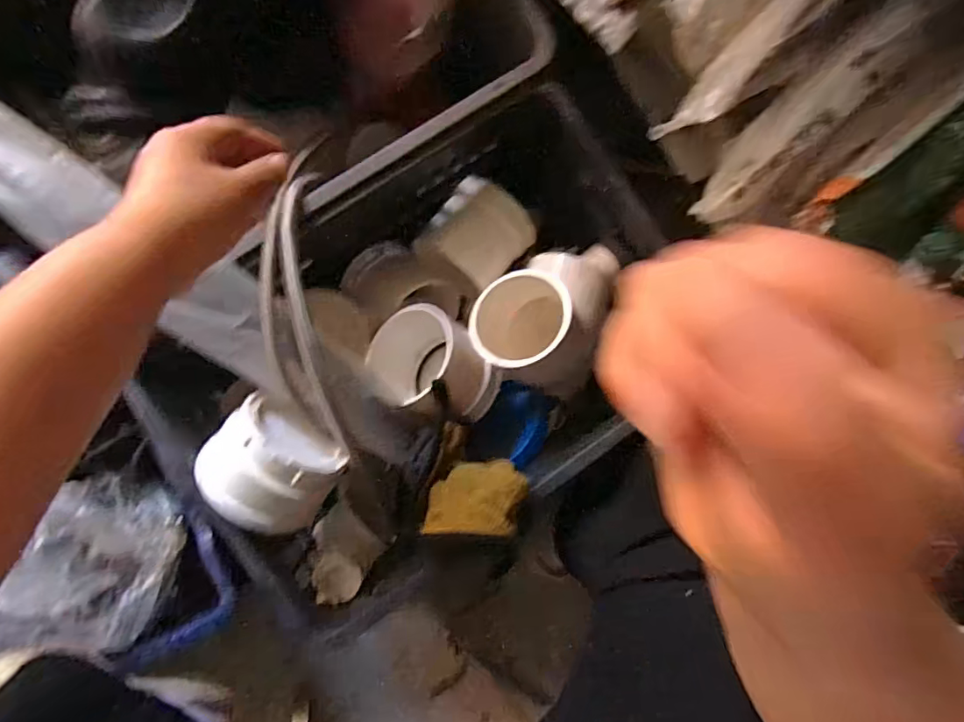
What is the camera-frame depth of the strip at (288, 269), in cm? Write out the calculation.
Opposite edges: (326, 132), (352, 462)
Physical span parallel to the image plane ≈ 28.6 cm
Apparent span = √((352 − 326)² + (462 − 132)²) = 331 px
Focal length ≈ 540 px
Distance from the camera = focal length × physical span ÷ apparent span = 540 × 28.6 ÷ 331 = 46.7 cm
